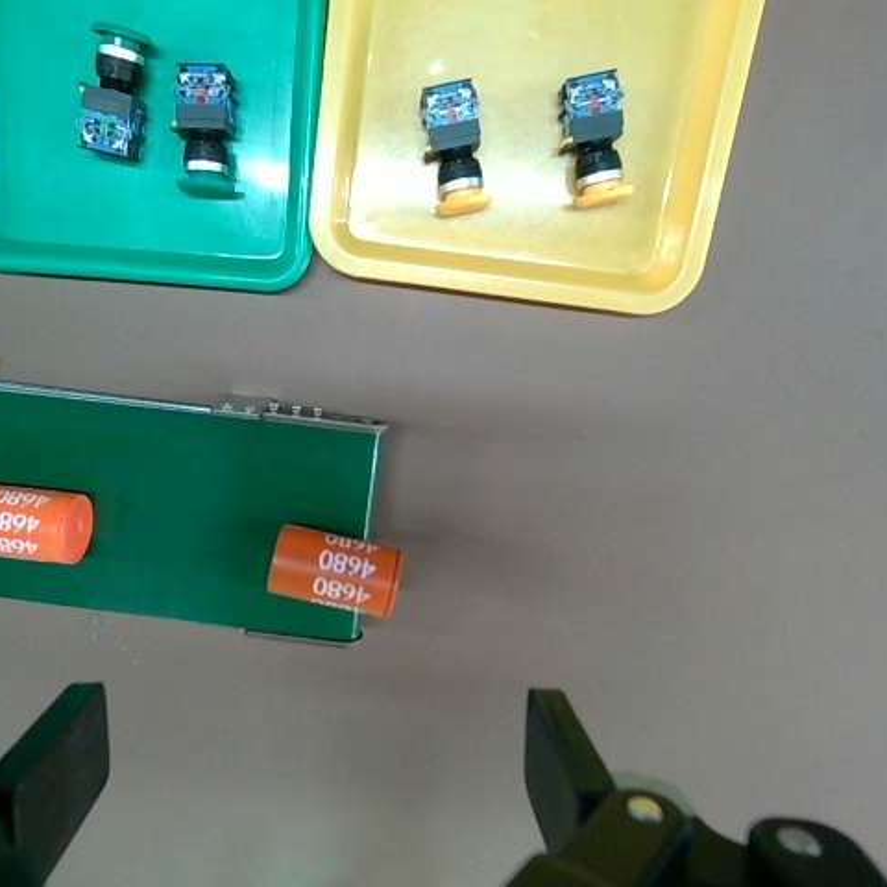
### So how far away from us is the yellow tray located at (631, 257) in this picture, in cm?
50.0

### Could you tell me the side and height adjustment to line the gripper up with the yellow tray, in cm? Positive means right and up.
[19.7, 15.2]

